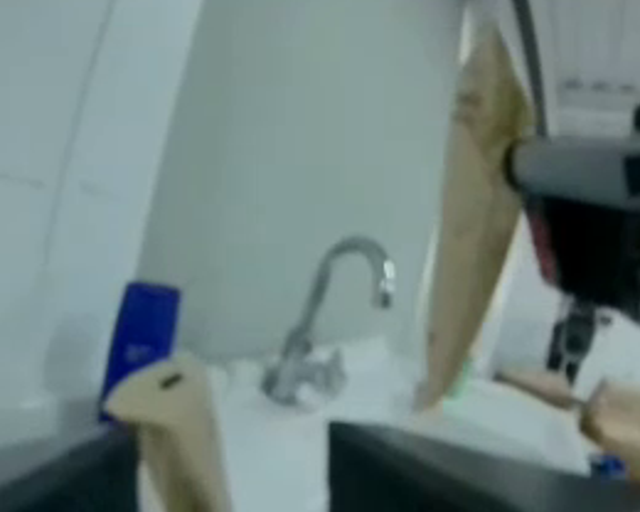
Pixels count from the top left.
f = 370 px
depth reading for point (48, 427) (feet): 0.9
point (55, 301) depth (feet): 0.9
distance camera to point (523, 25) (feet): 7.3
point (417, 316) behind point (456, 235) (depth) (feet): 5.0
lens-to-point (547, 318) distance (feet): 13.2
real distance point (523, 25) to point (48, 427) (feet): 10.1
